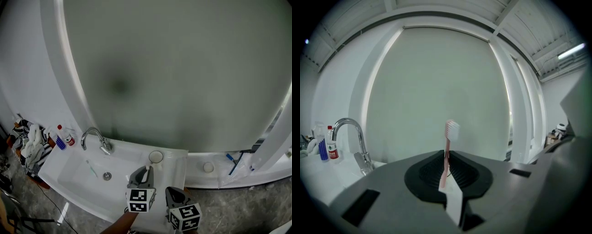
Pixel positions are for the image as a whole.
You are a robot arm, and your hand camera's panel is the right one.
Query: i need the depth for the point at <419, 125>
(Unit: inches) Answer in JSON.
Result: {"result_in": 18.1}
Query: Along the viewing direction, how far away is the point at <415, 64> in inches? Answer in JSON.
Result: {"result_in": 19.2}
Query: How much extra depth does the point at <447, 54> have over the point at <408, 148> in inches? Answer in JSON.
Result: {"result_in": 5.5}
